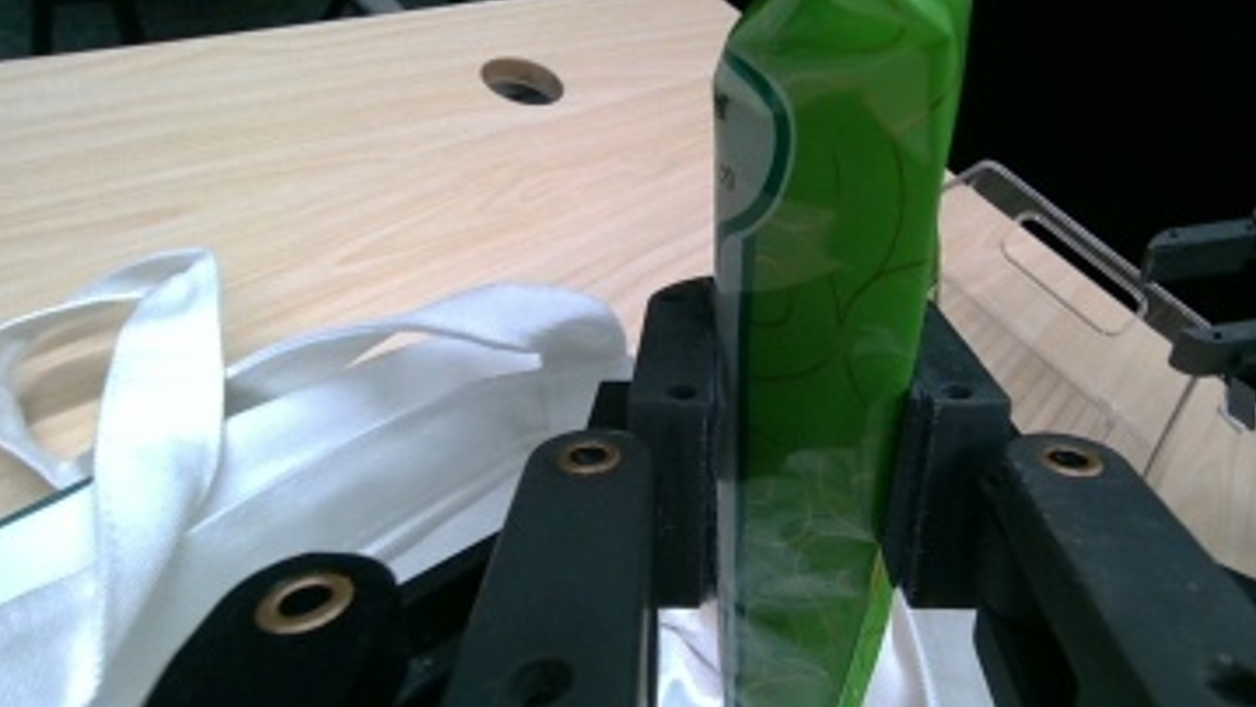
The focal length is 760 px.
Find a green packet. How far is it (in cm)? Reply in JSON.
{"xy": [844, 47], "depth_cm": 6.9}
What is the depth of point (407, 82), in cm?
42.0
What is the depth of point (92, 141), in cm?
32.0
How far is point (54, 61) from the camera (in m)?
0.34
